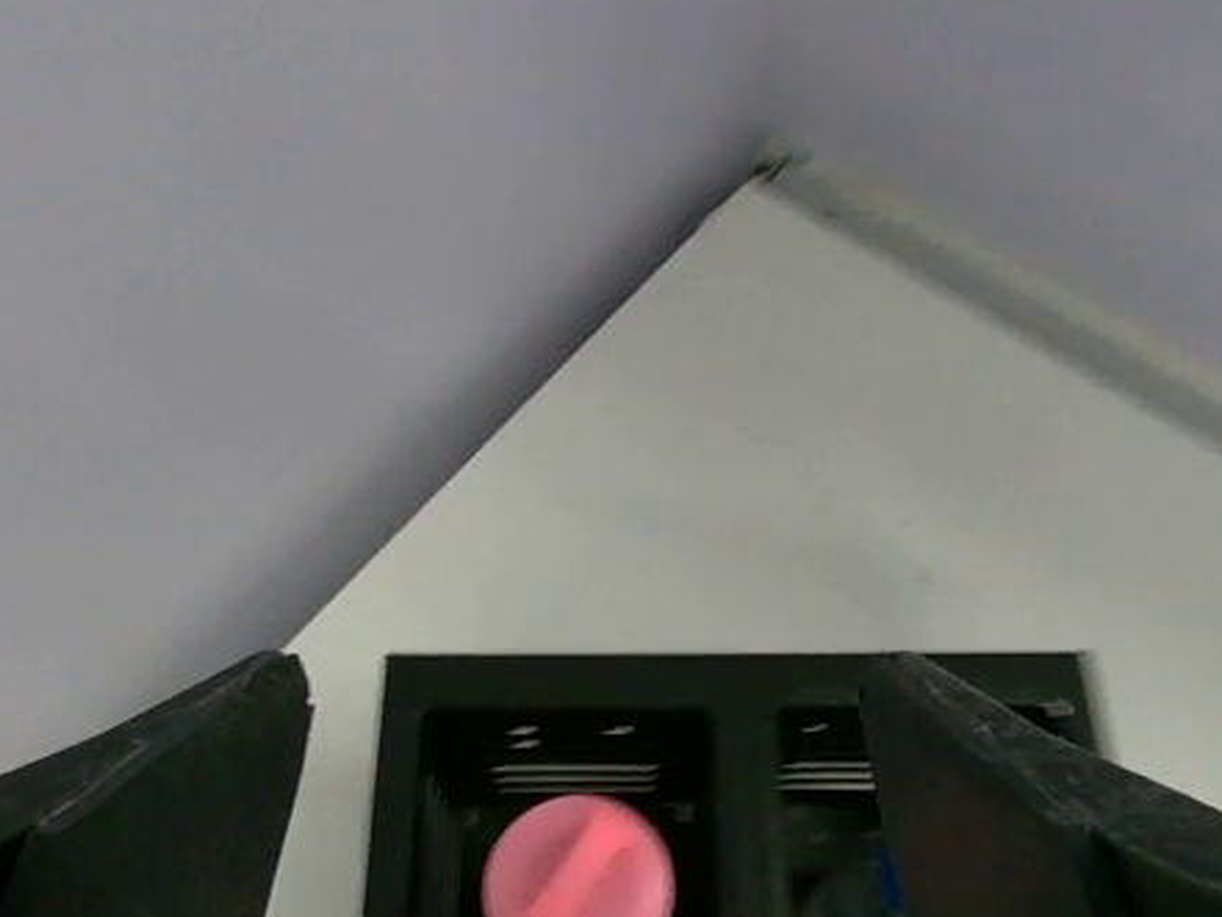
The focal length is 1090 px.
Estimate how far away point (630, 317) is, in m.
0.503
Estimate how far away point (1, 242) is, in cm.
25.4
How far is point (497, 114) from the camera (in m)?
0.382
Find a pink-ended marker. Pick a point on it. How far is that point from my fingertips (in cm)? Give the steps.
Where the fingertips would meet: at (580, 671), depth ≈ 14.9 cm
Pink-ended marker: at (580, 893), depth ≈ 23.7 cm
Ahead = object depth − fingertip depth = 23.7 − 14.9 = 8.8 cm
Right of the fingertips ≈ -0.3 cm
Down from the fingertips ≈ 5.8 cm
Distance = √(ahead² + right² + down²) = √(8.8² + (-0.3)² + 5.8²) = 10.5 cm
